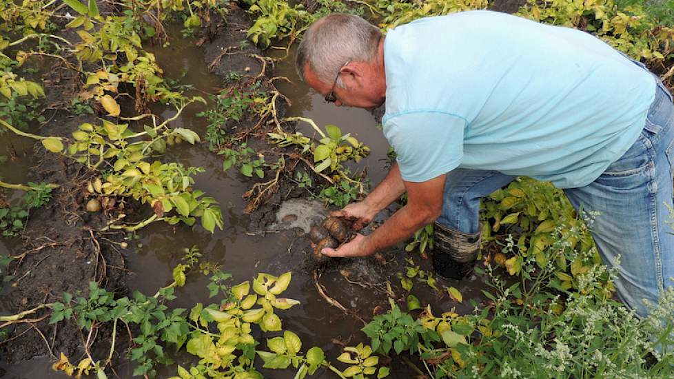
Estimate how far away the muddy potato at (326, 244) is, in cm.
269.1
